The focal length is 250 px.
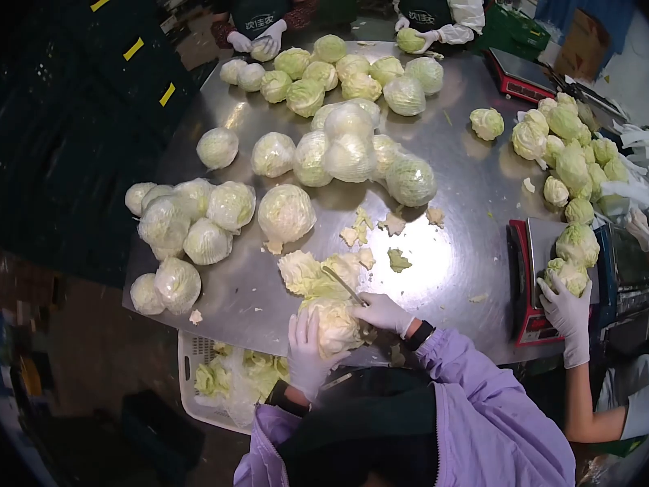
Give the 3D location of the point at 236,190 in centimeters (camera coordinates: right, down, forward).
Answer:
(-21.9, -13.0, 58.3)

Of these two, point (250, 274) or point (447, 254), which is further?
point (250, 274)

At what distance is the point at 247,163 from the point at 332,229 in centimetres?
37.5

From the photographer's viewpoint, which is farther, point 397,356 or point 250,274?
point 250,274

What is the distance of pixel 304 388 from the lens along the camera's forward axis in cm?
40.2

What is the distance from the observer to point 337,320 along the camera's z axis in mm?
447

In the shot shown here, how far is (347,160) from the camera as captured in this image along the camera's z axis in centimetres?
49.8

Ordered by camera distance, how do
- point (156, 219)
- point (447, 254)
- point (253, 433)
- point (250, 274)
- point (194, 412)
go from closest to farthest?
1. point (253, 433)
2. point (156, 219)
3. point (447, 254)
4. point (250, 274)
5. point (194, 412)

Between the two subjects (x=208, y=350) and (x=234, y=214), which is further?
(x=208, y=350)

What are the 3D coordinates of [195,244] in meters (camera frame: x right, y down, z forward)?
(-0.318, 0.003, 0.557)

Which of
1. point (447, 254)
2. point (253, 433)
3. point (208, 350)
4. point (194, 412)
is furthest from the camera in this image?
point (208, 350)

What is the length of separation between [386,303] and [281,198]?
0.300m

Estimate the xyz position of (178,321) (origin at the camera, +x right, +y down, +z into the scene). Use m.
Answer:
(-0.436, 0.231, 0.621)

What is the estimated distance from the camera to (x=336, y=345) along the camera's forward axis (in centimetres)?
44.3

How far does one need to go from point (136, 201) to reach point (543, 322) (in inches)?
50.45

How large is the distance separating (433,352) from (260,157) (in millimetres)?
596

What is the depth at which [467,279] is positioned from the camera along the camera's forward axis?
1.747ft

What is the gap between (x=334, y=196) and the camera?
0.668 meters

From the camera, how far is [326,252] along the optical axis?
1.992ft

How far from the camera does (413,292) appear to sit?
0.550 m

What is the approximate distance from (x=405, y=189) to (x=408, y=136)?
29.6 cm

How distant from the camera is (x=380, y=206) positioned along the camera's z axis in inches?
24.44

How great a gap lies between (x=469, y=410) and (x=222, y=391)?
3.245 feet
